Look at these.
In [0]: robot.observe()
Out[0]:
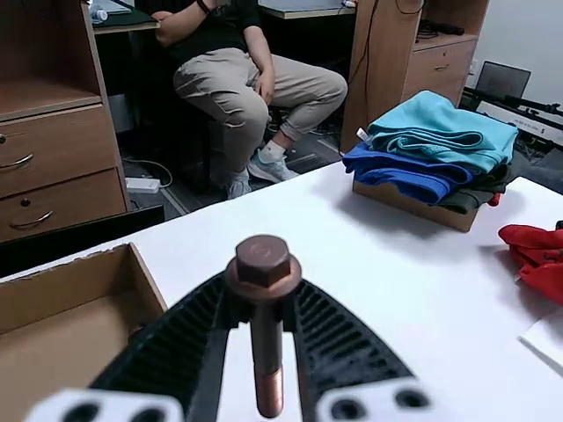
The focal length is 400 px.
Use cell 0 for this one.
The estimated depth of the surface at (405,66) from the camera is 164.3 centimetres.
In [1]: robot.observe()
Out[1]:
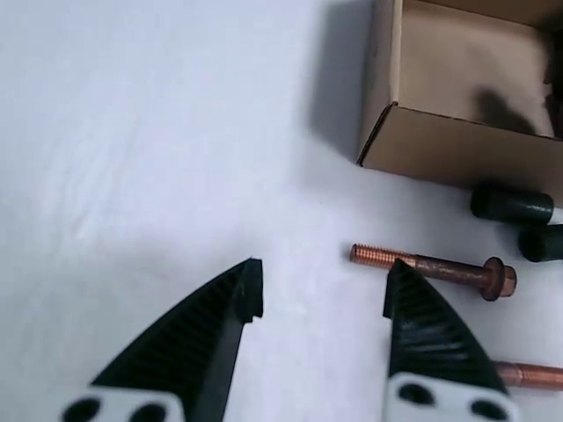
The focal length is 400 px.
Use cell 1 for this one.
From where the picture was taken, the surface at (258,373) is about 16.7 centimetres away.
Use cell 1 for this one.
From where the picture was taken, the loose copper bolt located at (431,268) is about 18.5 centimetres away.
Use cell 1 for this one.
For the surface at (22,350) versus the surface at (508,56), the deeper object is the surface at (508,56).
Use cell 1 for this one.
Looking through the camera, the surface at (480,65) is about 26.3 centimetres away.
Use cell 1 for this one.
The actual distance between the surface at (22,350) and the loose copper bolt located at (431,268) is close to 17.9 centimetres.
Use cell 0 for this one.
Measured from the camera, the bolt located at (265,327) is 12.2 centimetres away.
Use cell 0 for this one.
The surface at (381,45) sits 170.0 centimetres from the camera.
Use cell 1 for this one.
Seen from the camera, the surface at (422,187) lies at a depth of 21.8 centimetres.
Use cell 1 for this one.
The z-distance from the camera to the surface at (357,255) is 18.8 centimetres.
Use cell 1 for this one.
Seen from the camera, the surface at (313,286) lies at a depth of 18.6 centimetres.
